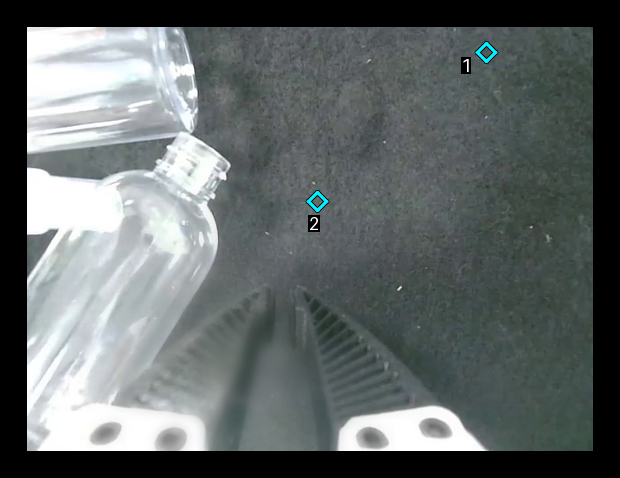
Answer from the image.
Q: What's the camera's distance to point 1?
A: 139 millimeters
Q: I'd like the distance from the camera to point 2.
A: 141 millimeters
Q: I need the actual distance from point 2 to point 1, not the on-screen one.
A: 78 millimeters
